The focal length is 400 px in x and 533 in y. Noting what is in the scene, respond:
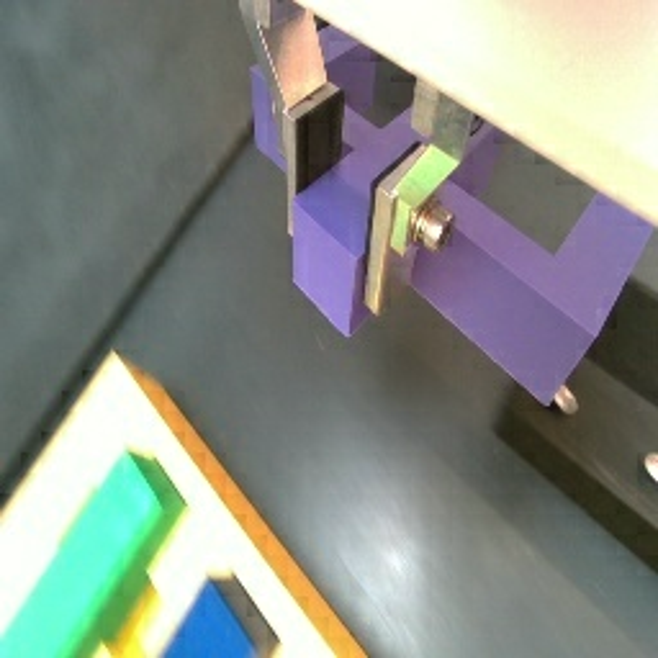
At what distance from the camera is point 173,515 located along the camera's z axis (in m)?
0.210

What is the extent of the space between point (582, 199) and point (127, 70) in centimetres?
34.8

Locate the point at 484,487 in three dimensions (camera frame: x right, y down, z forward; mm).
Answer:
(96, 68, 235)

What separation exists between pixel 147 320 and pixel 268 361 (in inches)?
4.60

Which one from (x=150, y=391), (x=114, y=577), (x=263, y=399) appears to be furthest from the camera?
(x=263, y=399)

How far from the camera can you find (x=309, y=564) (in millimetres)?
247

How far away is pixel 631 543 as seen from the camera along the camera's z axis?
206 millimetres

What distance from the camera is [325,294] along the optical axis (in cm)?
15.9

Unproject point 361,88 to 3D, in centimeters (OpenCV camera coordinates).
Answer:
(2.3, -10.5, 23.0)

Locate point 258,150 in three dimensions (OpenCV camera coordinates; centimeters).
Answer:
(-5.7, -12.3, 36.2)

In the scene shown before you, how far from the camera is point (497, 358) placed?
156 millimetres

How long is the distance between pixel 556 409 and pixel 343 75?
185mm

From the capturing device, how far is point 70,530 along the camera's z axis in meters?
0.202

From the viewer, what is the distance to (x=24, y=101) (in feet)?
0.968

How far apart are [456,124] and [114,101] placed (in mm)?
308

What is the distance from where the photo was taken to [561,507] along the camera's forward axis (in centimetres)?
22.2

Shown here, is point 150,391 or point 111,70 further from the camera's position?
point 111,70

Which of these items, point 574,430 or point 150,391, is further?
point 150,391

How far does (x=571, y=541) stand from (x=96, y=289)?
0.357 metres

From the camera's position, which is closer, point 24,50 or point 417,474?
point 417,474

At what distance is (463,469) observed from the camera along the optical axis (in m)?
0.241

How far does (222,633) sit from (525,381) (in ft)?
0.479

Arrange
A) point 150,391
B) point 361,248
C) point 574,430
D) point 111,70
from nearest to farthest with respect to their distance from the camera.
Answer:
point 361,248, point 574,430, point 150,391, point 111,70
